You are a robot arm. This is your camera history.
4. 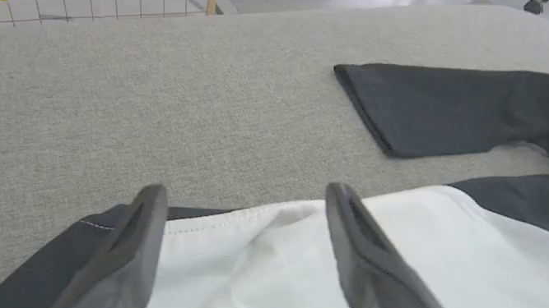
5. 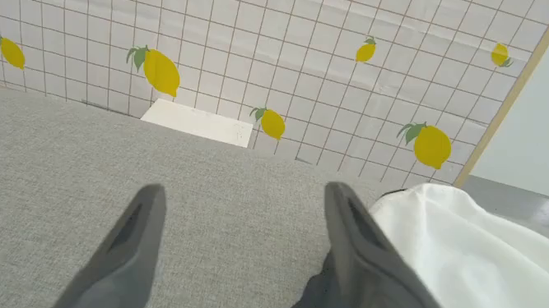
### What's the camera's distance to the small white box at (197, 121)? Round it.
80 cm.

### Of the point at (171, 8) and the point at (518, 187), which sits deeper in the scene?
The point at (518, 187).

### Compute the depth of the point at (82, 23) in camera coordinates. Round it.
77 cm.

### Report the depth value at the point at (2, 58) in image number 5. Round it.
81 cm.

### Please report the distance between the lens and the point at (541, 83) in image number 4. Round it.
33 cm.

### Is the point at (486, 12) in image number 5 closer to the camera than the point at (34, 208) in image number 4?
No.

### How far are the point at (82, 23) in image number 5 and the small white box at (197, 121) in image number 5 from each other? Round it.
30 cm.

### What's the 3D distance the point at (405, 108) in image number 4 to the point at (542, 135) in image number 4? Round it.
10 cm.

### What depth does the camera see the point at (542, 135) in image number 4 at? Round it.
31 cm.

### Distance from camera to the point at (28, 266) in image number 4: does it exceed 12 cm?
Yes.

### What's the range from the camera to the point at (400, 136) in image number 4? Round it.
28 cm.

